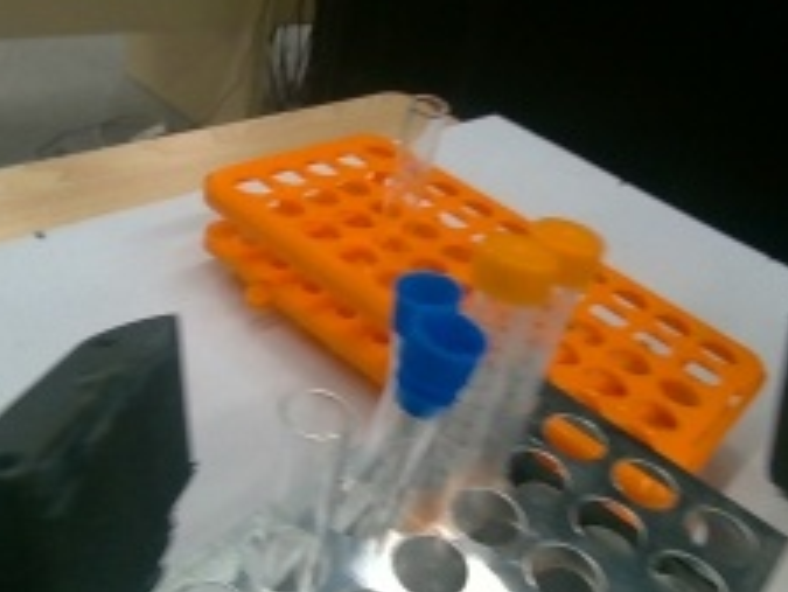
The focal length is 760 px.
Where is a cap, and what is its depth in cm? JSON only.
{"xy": [513, 267], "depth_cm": 18.3}
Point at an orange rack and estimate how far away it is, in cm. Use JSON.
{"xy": [313, 250], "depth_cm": 31.8}
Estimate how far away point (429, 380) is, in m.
0.152
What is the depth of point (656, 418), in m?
0.288
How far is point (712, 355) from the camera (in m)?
0.335
